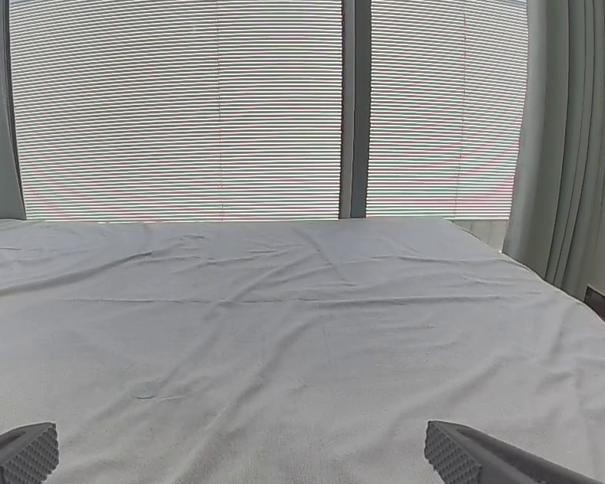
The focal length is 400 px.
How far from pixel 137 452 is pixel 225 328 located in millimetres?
313

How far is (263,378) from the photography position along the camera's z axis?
57.9 cm

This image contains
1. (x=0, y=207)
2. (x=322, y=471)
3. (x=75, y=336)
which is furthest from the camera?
(x=0, y=207)

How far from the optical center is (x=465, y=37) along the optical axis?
142.5 centimetres

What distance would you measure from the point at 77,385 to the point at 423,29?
1.582 m

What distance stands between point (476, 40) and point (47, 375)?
174.7 cm

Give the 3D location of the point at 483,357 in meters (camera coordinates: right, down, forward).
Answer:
(0.312, 0.194, 0.646)

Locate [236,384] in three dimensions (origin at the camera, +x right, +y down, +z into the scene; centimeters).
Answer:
(-9.4, 21.2, 56.4)

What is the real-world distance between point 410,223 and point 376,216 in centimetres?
14.7

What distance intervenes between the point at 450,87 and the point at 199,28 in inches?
39.54

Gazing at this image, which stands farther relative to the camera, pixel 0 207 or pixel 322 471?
pixel 0 207

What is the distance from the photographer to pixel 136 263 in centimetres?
98.6

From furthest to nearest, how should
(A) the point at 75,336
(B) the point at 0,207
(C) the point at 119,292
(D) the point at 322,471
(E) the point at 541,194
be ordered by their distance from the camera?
(E) the point at 541,194, (B) the point at 0,207, (C) the point at 119,292, (A) the point at 75,336, (D) the point at 322,471

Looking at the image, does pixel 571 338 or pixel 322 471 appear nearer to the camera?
pixel 322 471

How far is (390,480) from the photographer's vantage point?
1.323 feet

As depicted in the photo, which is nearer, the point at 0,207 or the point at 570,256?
the point at 0,207

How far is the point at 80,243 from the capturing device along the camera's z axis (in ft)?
3.715

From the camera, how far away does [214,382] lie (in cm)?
56.3

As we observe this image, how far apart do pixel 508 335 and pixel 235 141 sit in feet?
3.862

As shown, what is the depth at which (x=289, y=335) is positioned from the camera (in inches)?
27.74

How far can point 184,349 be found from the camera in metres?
0.639

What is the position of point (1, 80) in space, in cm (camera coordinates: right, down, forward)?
(-113.5, -62.4, 117.4)

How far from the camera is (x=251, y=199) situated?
62.37 inches
